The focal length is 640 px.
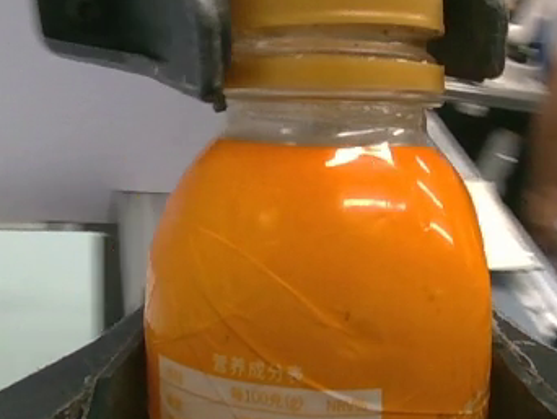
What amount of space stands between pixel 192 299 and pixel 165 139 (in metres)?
0.726

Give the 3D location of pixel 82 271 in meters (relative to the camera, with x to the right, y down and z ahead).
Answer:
(-0.214, 0.068, 0.714)

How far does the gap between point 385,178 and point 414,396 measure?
0.105ft

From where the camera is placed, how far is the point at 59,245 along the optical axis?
0.737 meters

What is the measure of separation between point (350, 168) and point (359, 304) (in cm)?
2.0

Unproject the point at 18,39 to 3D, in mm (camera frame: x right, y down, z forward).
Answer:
(-269, -176, 688)

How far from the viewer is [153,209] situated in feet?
2.692

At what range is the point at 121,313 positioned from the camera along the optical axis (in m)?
0.678

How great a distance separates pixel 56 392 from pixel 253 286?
3.0 cm

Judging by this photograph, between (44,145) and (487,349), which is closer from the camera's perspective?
(487,349)

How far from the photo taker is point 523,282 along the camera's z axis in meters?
0.856

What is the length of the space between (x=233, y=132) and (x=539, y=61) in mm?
1398

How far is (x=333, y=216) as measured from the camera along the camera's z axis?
0.297ft

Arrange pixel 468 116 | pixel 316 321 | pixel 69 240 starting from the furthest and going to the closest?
pixel 468 116
pixel 69 240
pixel 316 321

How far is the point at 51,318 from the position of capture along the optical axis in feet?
2.133

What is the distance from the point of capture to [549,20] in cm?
126.9

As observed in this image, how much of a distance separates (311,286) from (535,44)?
54.98 inches

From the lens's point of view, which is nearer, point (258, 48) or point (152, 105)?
point (258, 48)

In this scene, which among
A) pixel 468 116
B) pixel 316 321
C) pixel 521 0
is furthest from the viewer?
pixel 468 116

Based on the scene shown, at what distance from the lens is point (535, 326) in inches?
30.82

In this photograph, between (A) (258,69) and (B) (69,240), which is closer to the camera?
(A) (258,69)

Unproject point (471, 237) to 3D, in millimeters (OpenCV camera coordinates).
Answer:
(31, 5, 101)

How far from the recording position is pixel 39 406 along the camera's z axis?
0.270 ft
